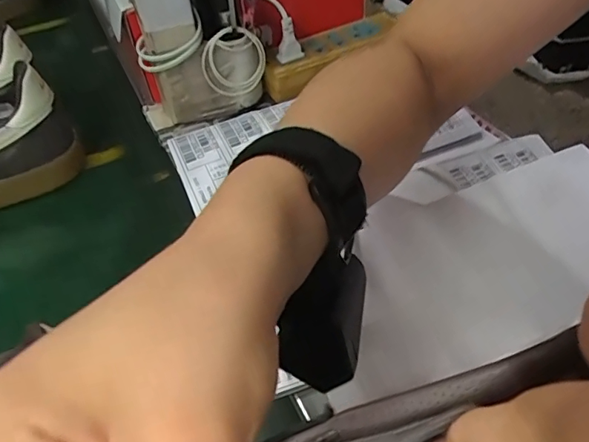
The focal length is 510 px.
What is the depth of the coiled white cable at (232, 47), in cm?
45.3
